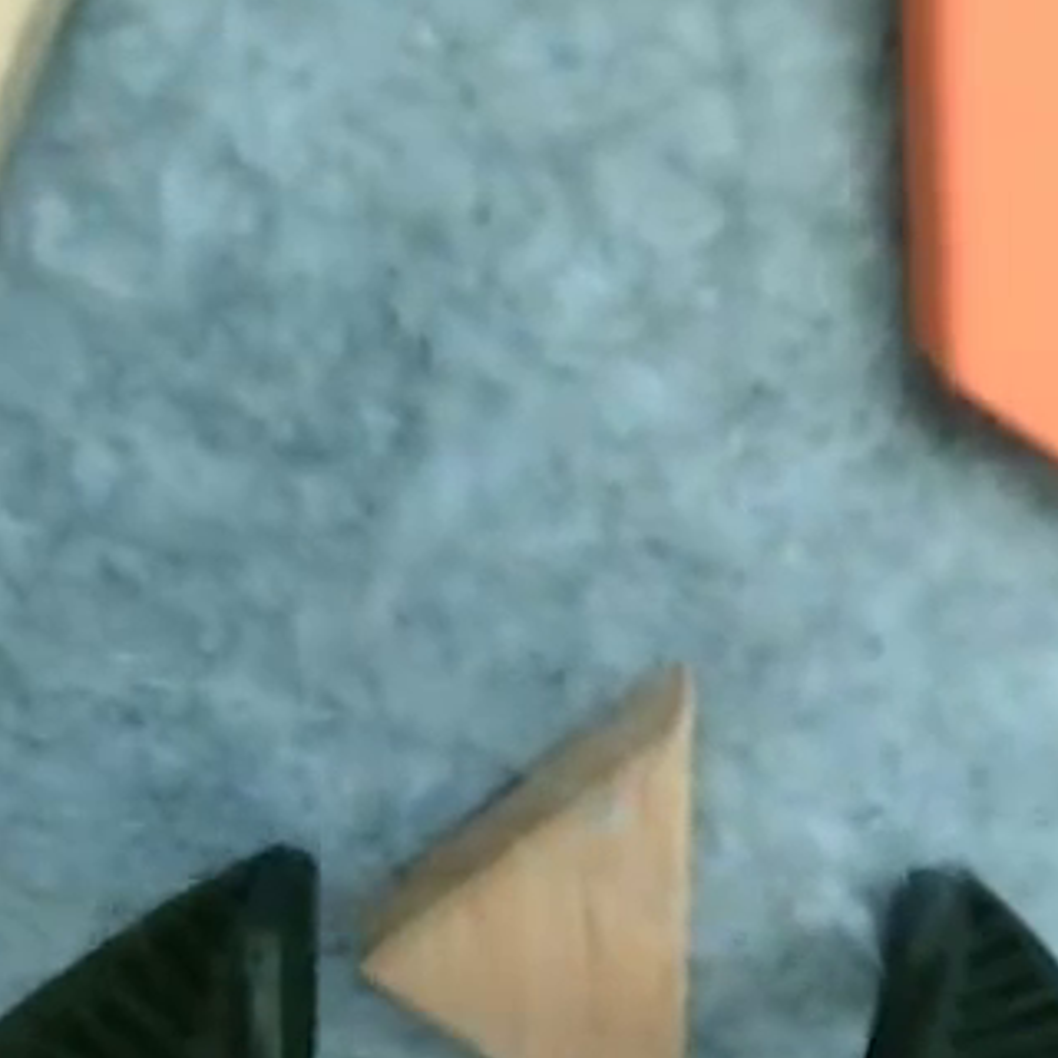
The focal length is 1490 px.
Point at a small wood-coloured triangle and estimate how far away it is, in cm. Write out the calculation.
Position in the image: (567, 940)
Edges: (369, 916), (689, 921)
Size in pixels = sqrt((689 - 369)^2 + (921 - 916)^2) = 320 px
Actual size ≈ 2.5 cm
Distance = focal length * actual size / size in pixels = 1490 * 2.5 / 320 = 11.6 cm
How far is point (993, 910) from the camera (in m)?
0.108
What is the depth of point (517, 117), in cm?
8.8
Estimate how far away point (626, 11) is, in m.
0.085
